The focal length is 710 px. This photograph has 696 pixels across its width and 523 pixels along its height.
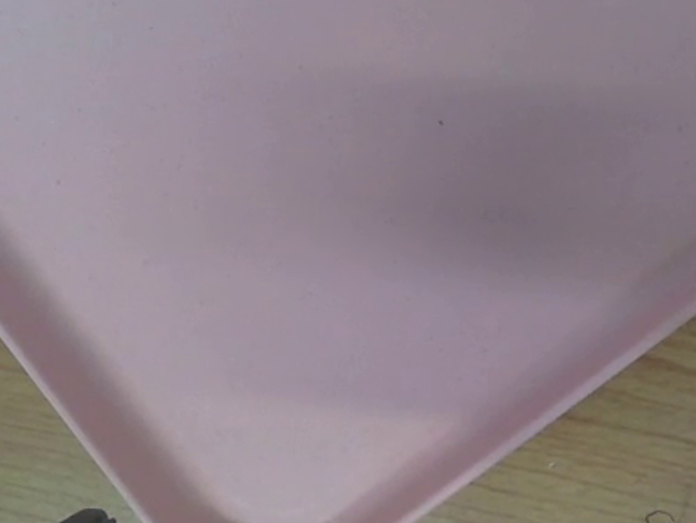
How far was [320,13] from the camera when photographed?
175mm

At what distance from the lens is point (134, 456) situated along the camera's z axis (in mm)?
172

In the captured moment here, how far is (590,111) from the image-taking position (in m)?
0.17

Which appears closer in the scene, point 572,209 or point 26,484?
point 572,209

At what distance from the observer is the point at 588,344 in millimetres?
163

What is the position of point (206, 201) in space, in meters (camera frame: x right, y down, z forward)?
(-0.035, -0.015, 0.178)

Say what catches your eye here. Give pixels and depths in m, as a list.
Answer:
- pink tray (391,205): 0.171 m

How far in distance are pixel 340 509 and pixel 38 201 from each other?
0.357 ft

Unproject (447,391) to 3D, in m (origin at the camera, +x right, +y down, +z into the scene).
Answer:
(0.024, 0.031, 0.169)

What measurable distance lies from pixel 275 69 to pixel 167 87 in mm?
28

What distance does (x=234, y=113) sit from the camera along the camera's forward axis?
0.581ft

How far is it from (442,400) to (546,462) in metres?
0.03

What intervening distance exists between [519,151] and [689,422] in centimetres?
7.6

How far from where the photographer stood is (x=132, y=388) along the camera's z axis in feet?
0.59

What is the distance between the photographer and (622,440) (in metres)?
0.17

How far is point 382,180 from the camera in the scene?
172 mm
